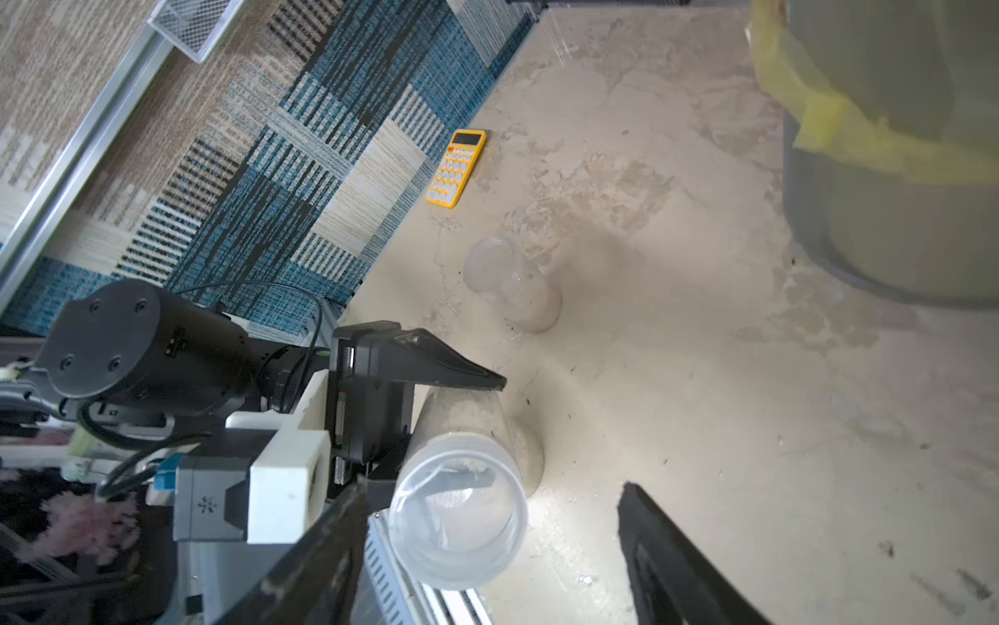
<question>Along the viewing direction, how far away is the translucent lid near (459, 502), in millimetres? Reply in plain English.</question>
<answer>The camera depth at the translucent lid near (459, 502) is 138 millimeters.</answer>
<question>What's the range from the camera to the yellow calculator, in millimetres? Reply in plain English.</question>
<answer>Judging by eye, the yellow calculator is 638 millimeters from the camera.</answer>
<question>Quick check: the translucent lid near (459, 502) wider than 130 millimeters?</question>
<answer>No</answer>
